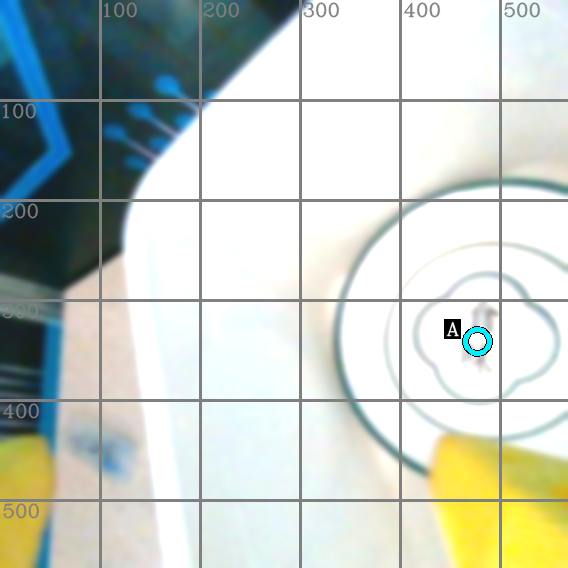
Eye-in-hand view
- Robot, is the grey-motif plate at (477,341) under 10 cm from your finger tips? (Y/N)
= N
